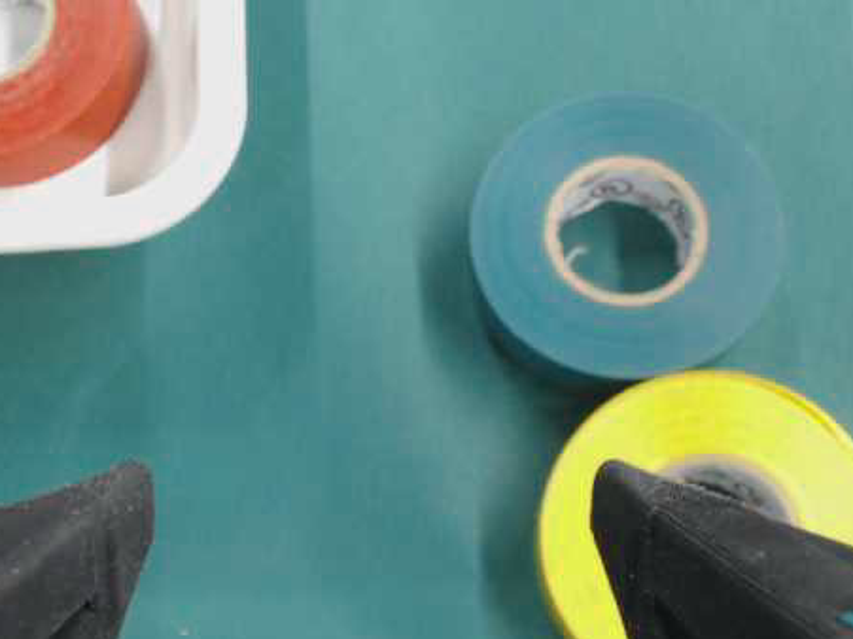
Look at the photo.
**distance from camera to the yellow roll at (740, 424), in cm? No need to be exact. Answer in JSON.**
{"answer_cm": 26}

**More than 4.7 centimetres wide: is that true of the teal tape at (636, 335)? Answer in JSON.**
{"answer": true}

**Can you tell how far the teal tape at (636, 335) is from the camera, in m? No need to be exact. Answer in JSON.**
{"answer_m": 0.27}

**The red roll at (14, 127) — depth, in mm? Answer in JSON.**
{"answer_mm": 291}

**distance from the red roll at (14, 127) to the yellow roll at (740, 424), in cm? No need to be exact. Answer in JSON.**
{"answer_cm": 18}

